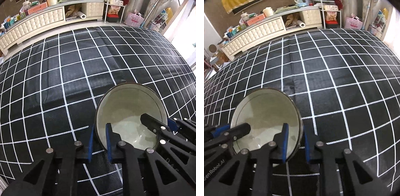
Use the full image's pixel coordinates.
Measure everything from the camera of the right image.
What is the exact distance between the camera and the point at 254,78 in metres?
0.222

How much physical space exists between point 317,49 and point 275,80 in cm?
14.2

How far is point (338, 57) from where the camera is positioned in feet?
0.674

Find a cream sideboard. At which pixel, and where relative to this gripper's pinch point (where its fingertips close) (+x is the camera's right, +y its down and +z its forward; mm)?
(259,36), offset (-619, -993, 936)

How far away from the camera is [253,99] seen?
124mm

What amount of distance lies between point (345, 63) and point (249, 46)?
1.531 meters

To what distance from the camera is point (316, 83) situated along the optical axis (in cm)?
17.9

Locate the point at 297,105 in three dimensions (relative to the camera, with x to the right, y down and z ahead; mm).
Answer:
(-8, 13, 164)

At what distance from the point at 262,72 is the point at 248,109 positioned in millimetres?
135

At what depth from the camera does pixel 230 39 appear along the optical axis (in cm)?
89.2

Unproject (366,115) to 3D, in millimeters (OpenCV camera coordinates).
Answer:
(115, 29, 133)

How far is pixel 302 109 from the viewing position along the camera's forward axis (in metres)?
0.159

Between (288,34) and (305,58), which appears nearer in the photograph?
(305,58)

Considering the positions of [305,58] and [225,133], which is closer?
[225,133]

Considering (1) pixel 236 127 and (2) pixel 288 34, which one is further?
(2) pixel 288 34

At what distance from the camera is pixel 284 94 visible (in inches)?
4.49

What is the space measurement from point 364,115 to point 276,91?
0.150m

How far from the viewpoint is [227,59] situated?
4.136 feet
